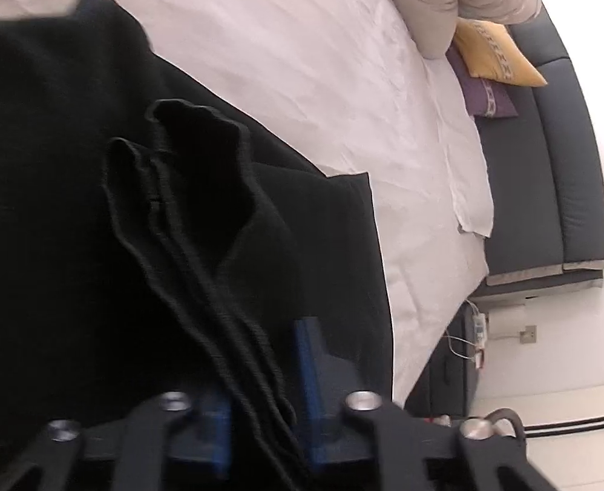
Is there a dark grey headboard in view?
Yes
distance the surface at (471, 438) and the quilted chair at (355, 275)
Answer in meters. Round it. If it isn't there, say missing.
missing
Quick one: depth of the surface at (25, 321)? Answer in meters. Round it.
0.09 meters
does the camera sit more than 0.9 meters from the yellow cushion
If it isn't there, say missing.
Yes
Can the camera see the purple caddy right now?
No
